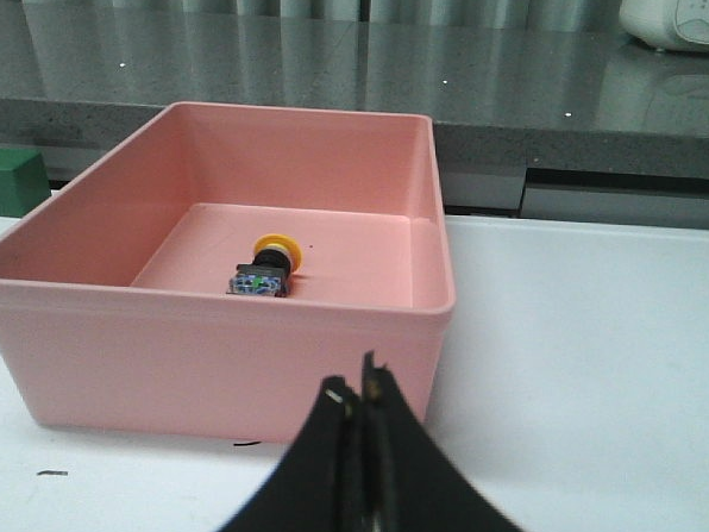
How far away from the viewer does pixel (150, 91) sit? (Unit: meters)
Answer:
Close to 0.600 m.
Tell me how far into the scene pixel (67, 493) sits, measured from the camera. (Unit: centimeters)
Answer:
Roughly 29.4 cm from the viewpoint.
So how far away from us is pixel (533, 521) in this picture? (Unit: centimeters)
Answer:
Its depth is about 29.2 cm.
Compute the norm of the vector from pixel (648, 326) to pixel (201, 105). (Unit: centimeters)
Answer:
Best guess: 41.9 cm.
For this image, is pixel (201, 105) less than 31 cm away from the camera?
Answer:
no
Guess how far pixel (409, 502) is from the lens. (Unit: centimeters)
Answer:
That's 7.2 cm.
